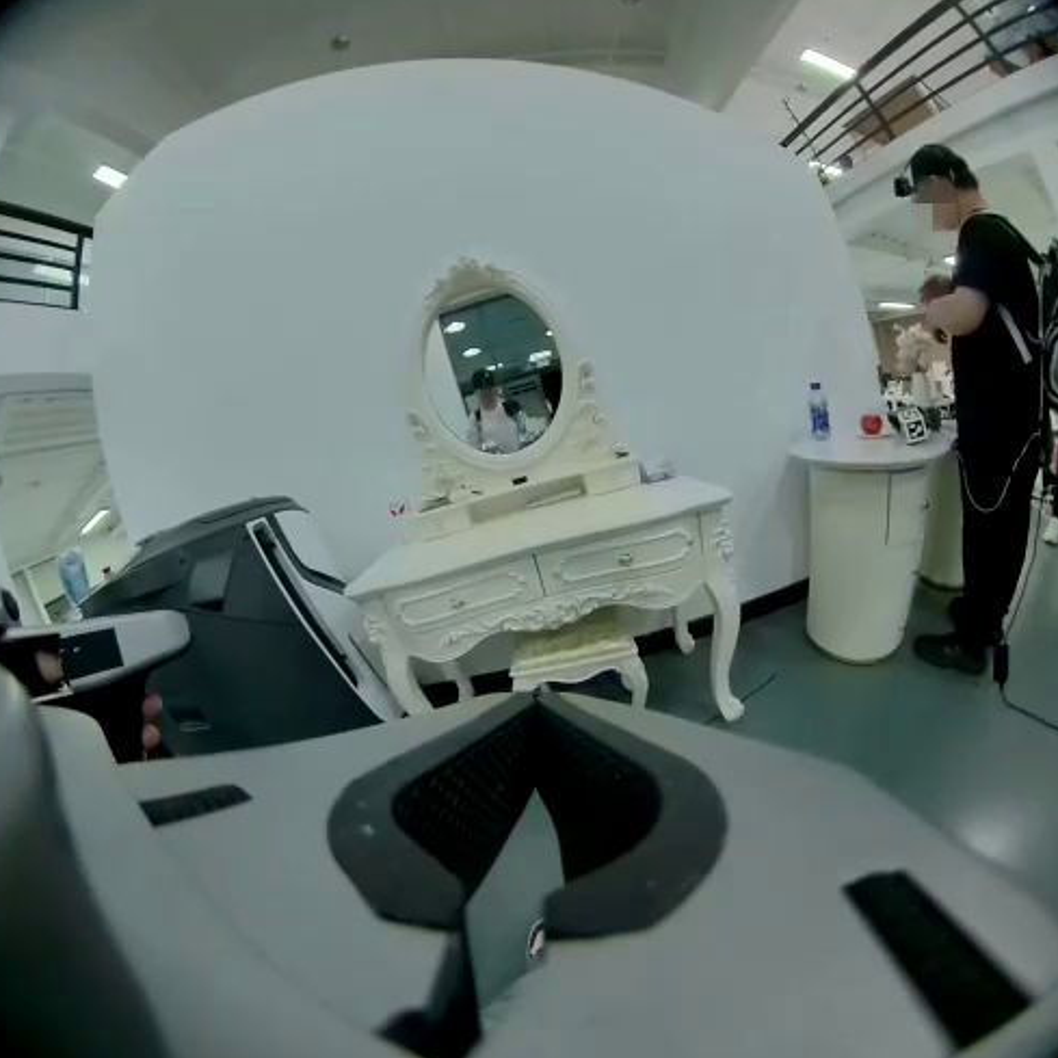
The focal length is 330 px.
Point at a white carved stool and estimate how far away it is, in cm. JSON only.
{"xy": [572, 654], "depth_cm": 84.0}
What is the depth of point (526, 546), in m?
0.722
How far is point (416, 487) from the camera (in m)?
1.045
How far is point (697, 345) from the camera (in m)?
0.930
